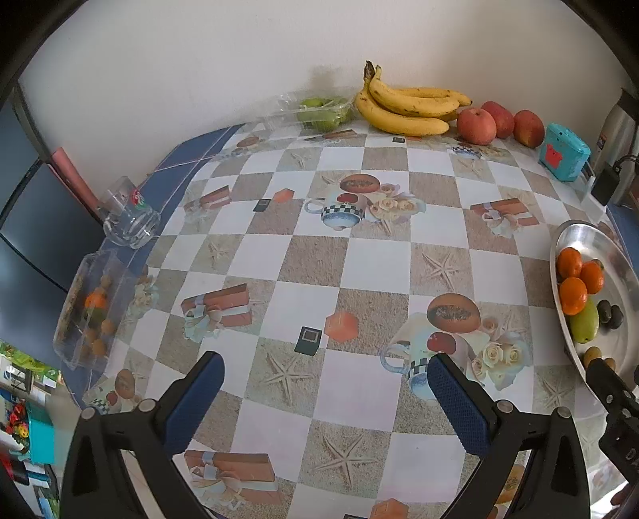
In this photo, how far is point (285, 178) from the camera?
343 mm

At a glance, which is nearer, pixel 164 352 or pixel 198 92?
pixel 164 352

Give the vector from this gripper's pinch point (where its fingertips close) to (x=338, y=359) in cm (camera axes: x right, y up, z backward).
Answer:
(1.3, -3.2, -7.3)

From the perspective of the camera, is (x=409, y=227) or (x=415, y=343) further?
(x=409, y=227)

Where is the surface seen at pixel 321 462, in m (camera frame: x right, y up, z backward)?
(-0.002, -0.148, -0.162)

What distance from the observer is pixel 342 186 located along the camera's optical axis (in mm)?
311

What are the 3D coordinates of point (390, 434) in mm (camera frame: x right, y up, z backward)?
(54, -123, -164)

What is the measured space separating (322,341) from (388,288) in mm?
81

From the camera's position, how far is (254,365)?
0.701 feet

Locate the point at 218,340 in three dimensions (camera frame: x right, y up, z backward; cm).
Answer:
(-10.9, -6.2, -23.3)

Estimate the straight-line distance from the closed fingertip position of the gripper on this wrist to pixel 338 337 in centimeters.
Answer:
8.5

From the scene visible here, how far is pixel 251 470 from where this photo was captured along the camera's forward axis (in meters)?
0.163

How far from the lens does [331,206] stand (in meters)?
0.295

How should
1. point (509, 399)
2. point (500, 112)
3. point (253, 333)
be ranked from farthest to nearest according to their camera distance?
1. point (500, 112)
2. point (253, 333)
3. point (509, 399)

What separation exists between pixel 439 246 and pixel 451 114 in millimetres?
303

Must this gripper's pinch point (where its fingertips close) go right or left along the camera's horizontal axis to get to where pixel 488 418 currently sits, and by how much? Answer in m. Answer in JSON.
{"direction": "right", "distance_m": 0.054}

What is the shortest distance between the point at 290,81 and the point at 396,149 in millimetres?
323

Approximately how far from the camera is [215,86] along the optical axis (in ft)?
1.415

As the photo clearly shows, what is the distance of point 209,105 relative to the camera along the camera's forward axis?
48.1 centimetres

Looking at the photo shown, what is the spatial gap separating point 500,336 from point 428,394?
8.8cm

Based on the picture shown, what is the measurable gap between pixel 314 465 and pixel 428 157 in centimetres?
40.4

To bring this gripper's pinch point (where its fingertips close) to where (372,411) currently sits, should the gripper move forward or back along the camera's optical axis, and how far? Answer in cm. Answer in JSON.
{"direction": "forward", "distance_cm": 4.6}

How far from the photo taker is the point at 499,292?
20.1cm

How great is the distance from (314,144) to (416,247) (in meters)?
0.261

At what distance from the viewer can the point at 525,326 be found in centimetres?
17.7

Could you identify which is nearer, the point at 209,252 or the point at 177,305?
the point at 177,305

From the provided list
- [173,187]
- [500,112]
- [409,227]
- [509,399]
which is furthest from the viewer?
[173,187]
